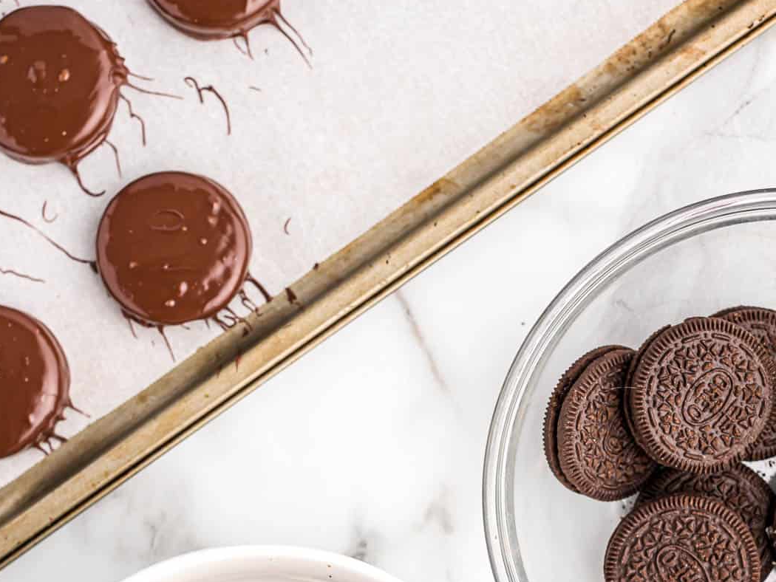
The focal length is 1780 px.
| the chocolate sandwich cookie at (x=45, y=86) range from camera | 52.1 cm. |
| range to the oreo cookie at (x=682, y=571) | 51.8 cm. |
